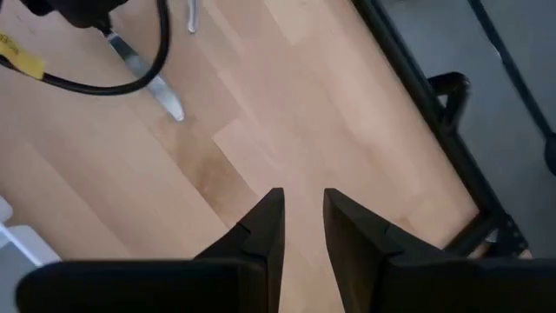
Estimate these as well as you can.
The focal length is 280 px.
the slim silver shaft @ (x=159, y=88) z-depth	30 cm
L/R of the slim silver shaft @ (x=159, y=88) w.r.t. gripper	Left
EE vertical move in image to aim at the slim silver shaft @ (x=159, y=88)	Up
